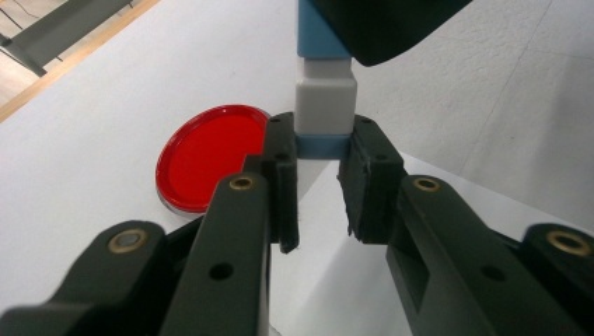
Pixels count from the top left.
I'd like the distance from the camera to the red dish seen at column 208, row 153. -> Approx. 18.3 cm.
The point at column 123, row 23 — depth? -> Approx. 41.1 cm.
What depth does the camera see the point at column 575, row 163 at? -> Approx. 13.6 cm.
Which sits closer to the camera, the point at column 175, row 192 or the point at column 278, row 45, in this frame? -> The point at column 175, row 192.
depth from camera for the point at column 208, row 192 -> Approx. 16.6 cm.
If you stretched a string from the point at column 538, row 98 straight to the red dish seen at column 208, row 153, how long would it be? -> Approx. 18.5 cm.
